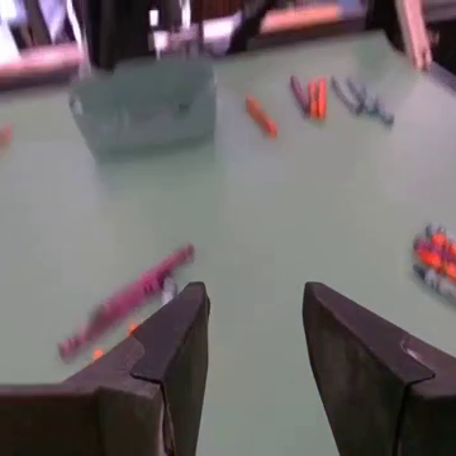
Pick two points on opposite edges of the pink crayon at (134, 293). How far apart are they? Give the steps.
True span ≈ 12.0 cm
Edge pixels: (59, 350), (192, 251)
Span in the image = √((192 - 59)² + (350 - 251)²) = 166 px
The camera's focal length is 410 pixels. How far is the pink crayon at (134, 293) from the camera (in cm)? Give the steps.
Depth = focal length × true span / span in the image = 410 × 12.0 / 166 = 29.6 cm
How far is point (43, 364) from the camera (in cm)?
27.1
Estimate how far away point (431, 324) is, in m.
0.263
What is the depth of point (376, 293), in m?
0.285
